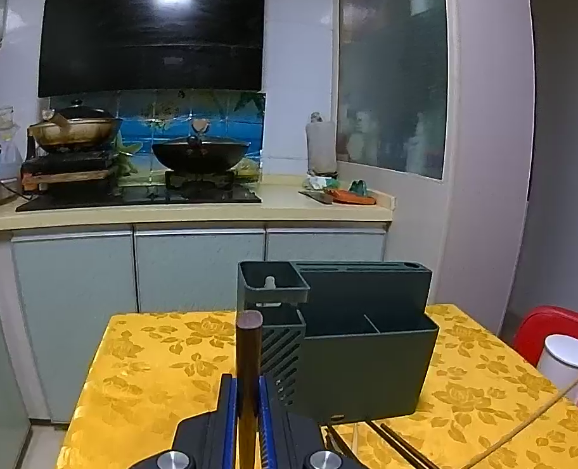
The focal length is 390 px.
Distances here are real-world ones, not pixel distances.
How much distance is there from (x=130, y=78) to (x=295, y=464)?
1475 millimetres

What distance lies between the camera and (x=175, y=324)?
59.3cm

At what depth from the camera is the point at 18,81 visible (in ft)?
4.054

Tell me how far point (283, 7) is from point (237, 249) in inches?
43.81

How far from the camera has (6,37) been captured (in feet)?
3.825

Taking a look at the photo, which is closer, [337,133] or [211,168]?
[211,168]

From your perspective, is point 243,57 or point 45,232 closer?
point 45,232

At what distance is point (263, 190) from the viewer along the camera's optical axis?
1.431m

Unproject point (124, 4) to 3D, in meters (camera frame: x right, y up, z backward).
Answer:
(-0.571, 0.894, -1.188)

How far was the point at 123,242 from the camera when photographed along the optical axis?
992 mm

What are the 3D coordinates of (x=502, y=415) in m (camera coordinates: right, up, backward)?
(0.282, -0.217, -0.408)

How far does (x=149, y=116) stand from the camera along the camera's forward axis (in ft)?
4.739

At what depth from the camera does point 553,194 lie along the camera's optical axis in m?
1.926

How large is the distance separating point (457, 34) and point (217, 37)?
87.5cm

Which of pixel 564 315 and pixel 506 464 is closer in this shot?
pixel 506 464

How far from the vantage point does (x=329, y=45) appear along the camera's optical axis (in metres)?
1.577

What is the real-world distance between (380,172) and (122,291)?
2.908ft
